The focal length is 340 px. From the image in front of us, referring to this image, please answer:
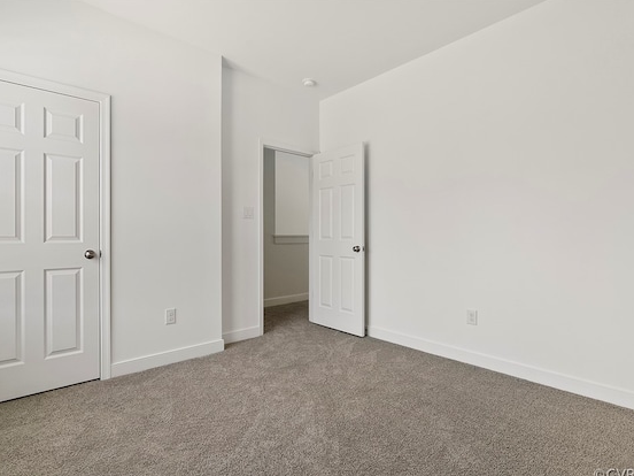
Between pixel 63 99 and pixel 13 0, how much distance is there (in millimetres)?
599

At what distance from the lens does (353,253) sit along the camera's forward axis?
11.6ft

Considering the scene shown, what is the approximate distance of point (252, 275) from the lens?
3445 mm

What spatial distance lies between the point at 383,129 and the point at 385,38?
33.4 inches

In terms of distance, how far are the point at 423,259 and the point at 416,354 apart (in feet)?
2.77

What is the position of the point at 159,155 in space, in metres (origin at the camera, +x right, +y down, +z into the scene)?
(-1.27, -0.66, 2.65)

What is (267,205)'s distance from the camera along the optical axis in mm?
5049

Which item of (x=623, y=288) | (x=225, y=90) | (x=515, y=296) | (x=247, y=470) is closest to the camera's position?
(x=247, y=470)

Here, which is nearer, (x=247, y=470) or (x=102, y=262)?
(x=247, y=470)

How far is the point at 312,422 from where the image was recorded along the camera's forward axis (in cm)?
185

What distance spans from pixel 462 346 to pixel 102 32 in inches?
145

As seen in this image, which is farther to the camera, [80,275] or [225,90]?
[225,90]

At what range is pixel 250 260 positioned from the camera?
3438 millimetres

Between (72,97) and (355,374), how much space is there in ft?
9.17

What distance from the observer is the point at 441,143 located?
3017mm

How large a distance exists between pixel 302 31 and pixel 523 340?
2.89 meters

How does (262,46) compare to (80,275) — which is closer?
(80,275)

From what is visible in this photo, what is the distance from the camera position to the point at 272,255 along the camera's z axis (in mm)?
5108

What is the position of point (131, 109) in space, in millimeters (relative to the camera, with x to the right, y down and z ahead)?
(-1417, -976, 2513)

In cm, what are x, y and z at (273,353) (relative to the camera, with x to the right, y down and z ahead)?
(-38, 102, 295)

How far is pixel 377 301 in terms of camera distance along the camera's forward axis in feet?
11.5

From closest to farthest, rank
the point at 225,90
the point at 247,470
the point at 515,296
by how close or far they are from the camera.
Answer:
1. the point at 247,470
2. the point at 515,296
3. the point at 225,90

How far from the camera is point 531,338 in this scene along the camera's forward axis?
2.51m
